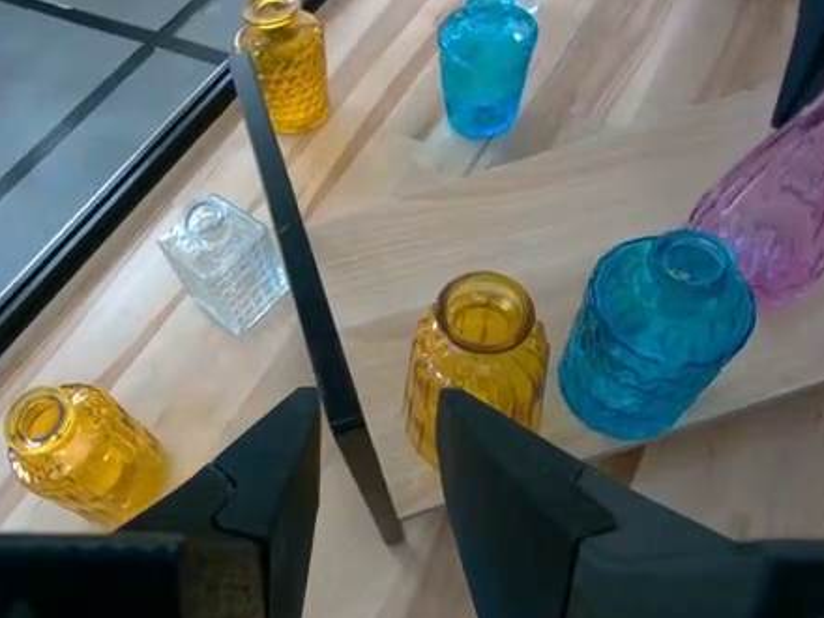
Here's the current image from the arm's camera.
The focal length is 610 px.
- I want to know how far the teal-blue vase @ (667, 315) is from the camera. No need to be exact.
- The teal-blue vase @ (667, 315) sits about 23 centimeters away.
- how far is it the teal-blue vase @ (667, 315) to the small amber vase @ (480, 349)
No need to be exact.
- About 8 centimeters, straight-line.
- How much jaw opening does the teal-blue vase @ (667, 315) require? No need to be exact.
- roughly 6 centimeters
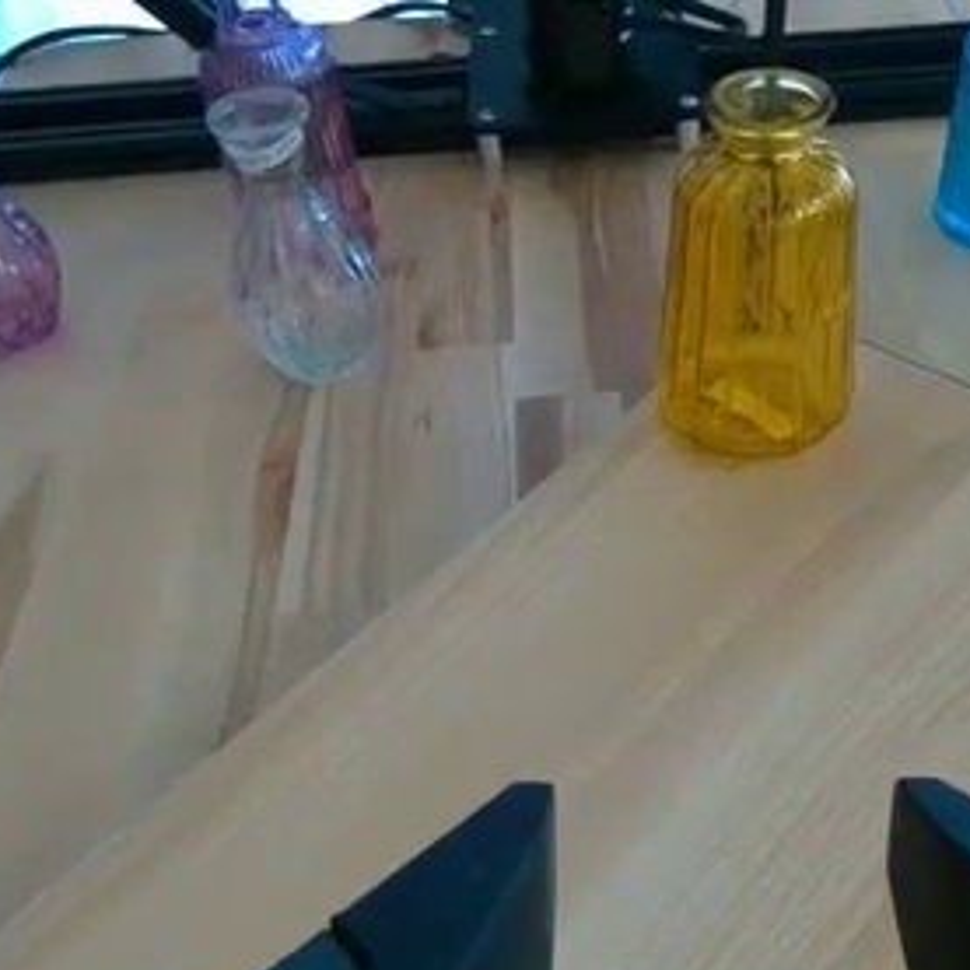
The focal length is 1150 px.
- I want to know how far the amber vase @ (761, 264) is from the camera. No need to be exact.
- The amber vase @ (761, 264) sits about 34 centimeters away.
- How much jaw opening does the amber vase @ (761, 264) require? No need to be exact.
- roughly 5 centimeters
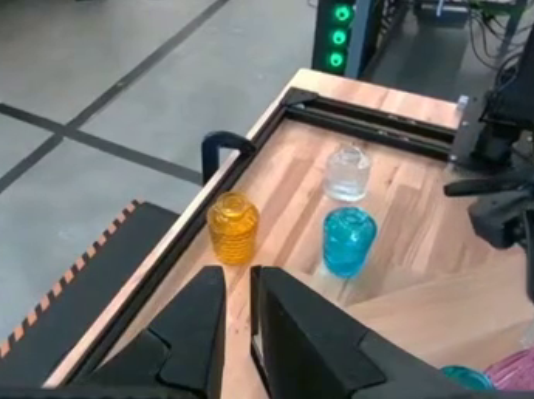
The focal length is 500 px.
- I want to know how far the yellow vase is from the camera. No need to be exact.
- The yellow vase sits about 68 centimeters away.
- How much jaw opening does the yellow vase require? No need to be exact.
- roughly 7 centimeters
